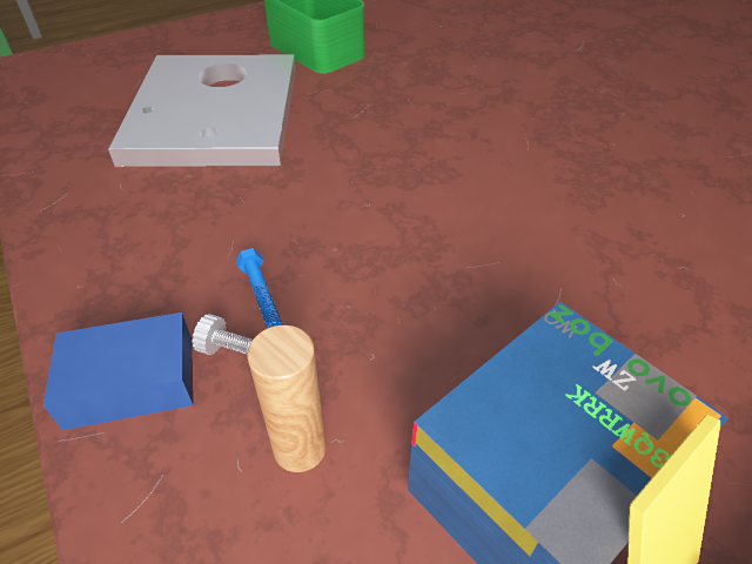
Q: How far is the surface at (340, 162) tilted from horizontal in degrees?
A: 0°
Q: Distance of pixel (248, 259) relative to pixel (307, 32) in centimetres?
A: 23.9 cm
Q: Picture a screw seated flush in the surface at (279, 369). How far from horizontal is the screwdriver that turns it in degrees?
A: 90°
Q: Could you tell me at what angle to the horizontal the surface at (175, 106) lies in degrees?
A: 0°
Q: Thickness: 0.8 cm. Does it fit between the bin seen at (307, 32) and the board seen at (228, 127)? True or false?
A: true
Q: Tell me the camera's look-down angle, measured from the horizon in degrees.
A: 47°
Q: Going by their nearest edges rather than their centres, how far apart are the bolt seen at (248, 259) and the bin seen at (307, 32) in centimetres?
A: 22.2 cm
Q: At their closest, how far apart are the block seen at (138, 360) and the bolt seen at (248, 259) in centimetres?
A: 3.6 cm
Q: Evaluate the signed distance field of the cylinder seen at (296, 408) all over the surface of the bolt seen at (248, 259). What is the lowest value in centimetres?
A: 5.3 cm
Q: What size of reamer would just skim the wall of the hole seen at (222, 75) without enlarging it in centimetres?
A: 3.7 cm
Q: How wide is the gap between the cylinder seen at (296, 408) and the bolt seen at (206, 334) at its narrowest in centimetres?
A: 4.1 cm
